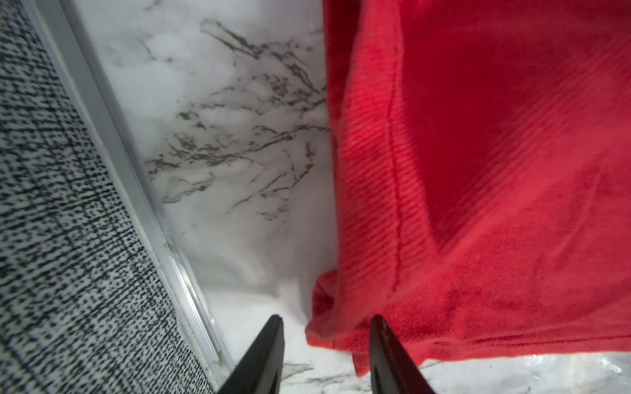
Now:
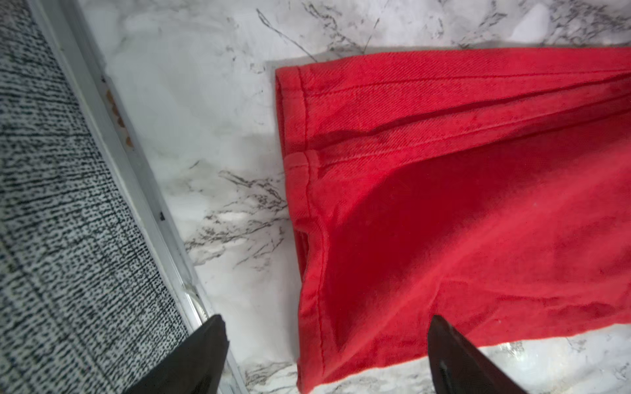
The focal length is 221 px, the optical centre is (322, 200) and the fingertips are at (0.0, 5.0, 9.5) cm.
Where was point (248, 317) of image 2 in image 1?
[251, 294]
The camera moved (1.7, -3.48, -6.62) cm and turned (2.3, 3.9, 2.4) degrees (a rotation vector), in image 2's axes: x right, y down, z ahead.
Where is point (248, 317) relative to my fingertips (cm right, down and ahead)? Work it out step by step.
Match in image 1: (251, 294)
Lens distortion: small
Without the rotation = (251, 294) rotated by (-2.3, -3.9, -2.4) degrees = (237, 310)
Shift in x = 237 - 248 = -11 px
Pixels from centre = 237 - 322 = -85 px
Depth = (focal length * move right - pixels from centre * move ahead) / shift = (221 * 1.7 - (-85) * (-6.62)) / (-11) = (375.7 - 562.7) / (-11) = -187 / (-11) = 17.0 cm
Right of the camera: about -5.7 cm
Down from the camera: about 8.4 cm
From the fingertips = (right, down, depth) - fingertips = (-5.7, 8.4, 17.0) - (0.0, 5.0, 9.5) = (-5.7, 3.4, 7.5) cm
If I closed now, would that point be between the fingertips? no
